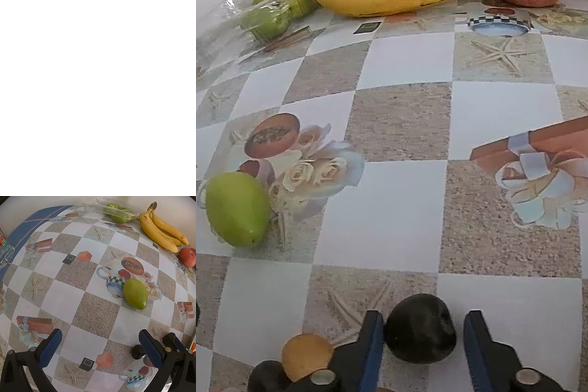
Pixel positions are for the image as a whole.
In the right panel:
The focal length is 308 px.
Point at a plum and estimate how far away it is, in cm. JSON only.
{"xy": [419, 336], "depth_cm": 11.2}
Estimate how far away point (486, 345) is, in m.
0.096
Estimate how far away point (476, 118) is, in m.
0.164
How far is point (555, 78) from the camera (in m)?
0.164
